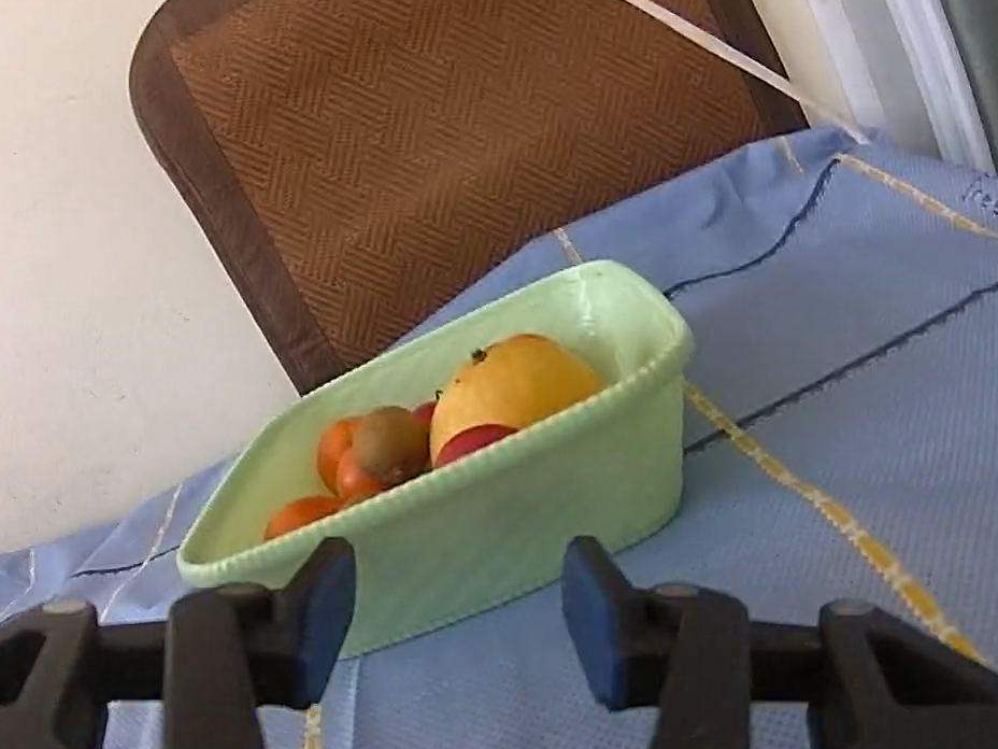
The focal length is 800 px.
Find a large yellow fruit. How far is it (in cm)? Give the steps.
Position in the image: (517, 381)
Edge pixels: (431, 422), (573, 355)
Span in the image = sqrt((573 - 431)^2 + (422 - 355)^2) = 157 px
Real span: about 5.0 cm
Distance from the camera = focal length * real span / span in the image = 800 * 5.0 / 157 = 25.5 cm
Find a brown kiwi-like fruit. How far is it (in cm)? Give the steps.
Position in the image: (393, 444)
Edge pixels: (358, 461), (427, 426)
Span in the image = sqrt((427 - 358)^2 + (461 - 426)^2) = 77 px
Real span: about 2.6 cm
Distance from the camera = focal length * real span / span in the image = 800 * 2.6 / 77 = 27.0 cm
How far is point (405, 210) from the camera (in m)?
0.49
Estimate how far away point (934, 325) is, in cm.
24.9
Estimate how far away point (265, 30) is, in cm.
44.6
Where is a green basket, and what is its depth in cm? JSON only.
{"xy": [475, 532], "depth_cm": 21.4}
